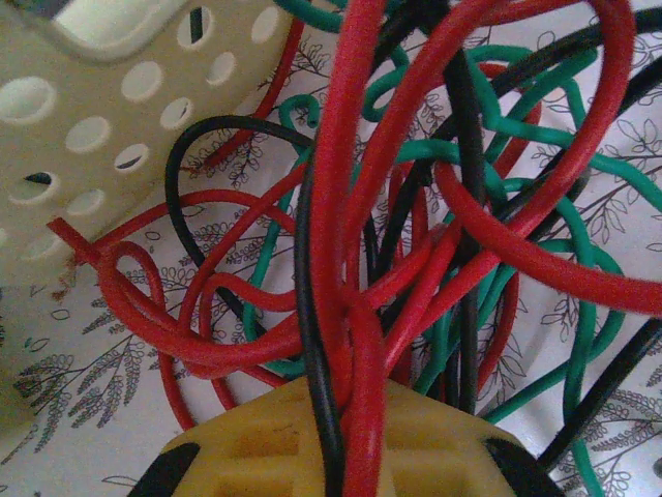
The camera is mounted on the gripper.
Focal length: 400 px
As seen in the photo, which lies farther from the camera: pixel (x=231, y=174) or pixel (x=262, y=409)?
A: pixel (x=231, y=174) B: pixel (x=262, y=409)
Answer:
A
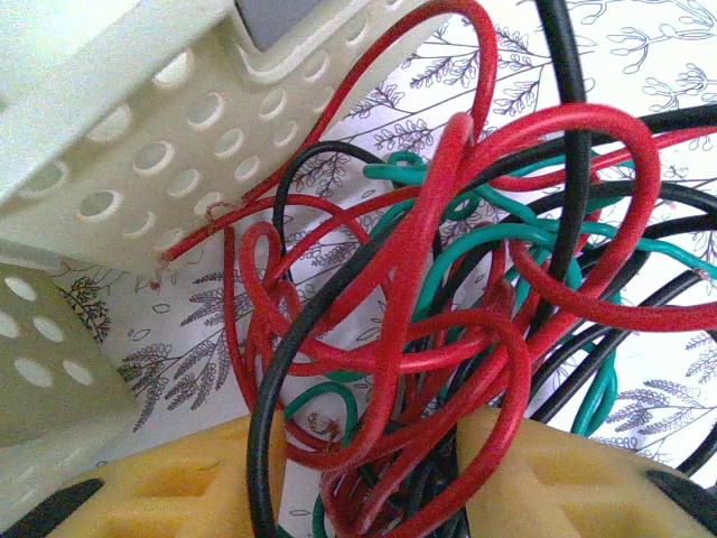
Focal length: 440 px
As seen in the photo, which lies farther from the camera: pixel (x=14, y=244) or pixel (x=122, y=418)?
A: pixel (x=14, y=244) B: pixel (x=122, y=418)
Answer:
B
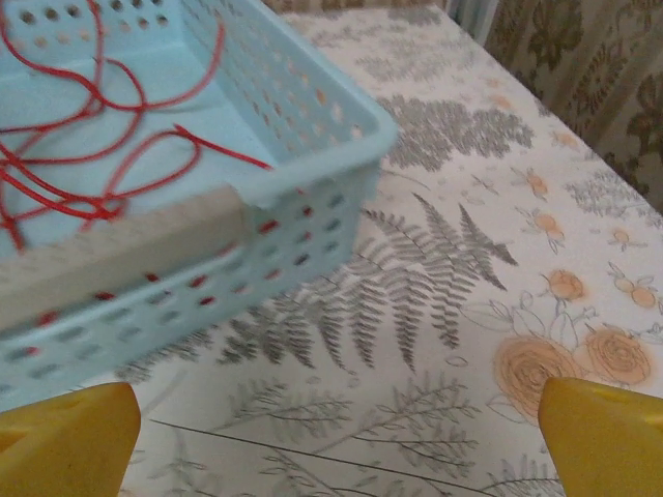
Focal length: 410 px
As seen in the photo, which lies farther from the camera: pixel (x=296, y=472) or pixel (x=468, y=300)?
A: pixel (x=468, y=300) B: pixel (x=296, y=472)
Answer:
A
